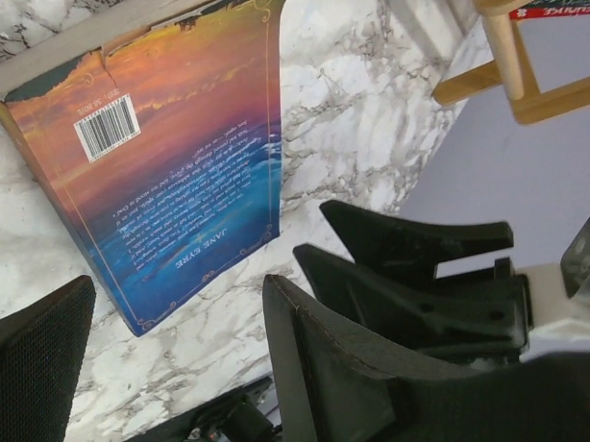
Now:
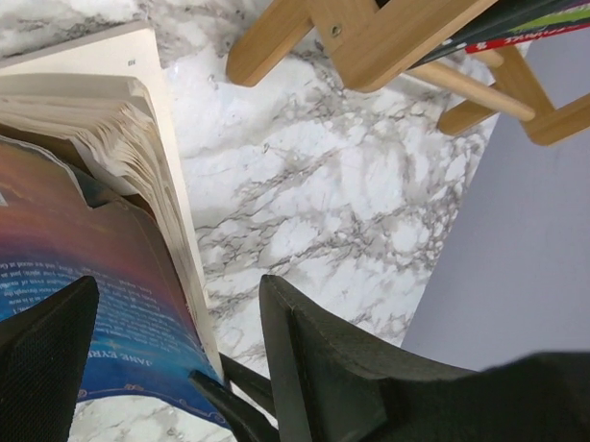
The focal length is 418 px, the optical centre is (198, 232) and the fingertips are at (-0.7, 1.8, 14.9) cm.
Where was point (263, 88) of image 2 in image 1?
[337, 7]
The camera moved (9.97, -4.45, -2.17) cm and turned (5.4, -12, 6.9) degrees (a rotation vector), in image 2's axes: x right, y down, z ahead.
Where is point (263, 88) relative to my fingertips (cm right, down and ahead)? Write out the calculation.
Same point in image 1: (337, 7)
Lens distortion: small
Without the rotation = (337, 7) rotated by (-5.4, 12, -6.9) degrees = (405, 18)
Shift in x = 405 - 263 = 142 px
Pixels from centre = 405 - 198 = 207 px
Depth = (focal length * move right - pixels from centre * move ahead) / shift = (418 * 9.97 - 207 * (-2.17)) / 142 = (4167.46 - (-449.19)) / 142 = 4616.65 / 142 = 32.5 cm
Right of the camera = (x - centre x) * depth / focal length = (263 - 198) * 32.5 / 418 = 5.1 cm
Down from the camera = (y - centre y) * depth / focal length = (88 - 232) * 32.5 / 418 = -11.2 cm
Offset = (right, down, depth) - fingertips = (5.1, -11.2, 32.5) - (-0.7, 1.8, 14.9) = (5.8, -13.0, 17.6) cm
Would closing now pinch that exact spot? no
